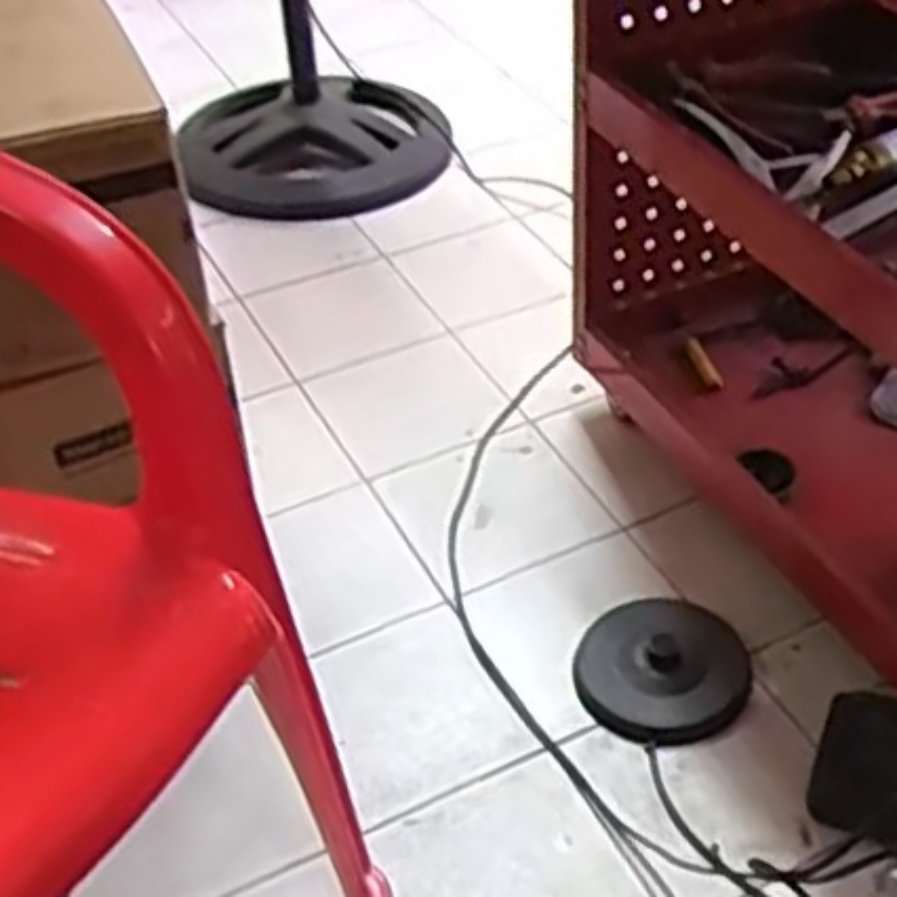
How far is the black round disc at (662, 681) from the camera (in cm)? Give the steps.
Endpoints: (571, 671), (753, 671)
Real size ≈ 16.7 cm
Size in the image = 753 − 571 = 182 px
Focal length ≈ 1340 px
Depth = focal length × real size / size in the image = 1340 × 16.7 / 182 = 123.0 cm
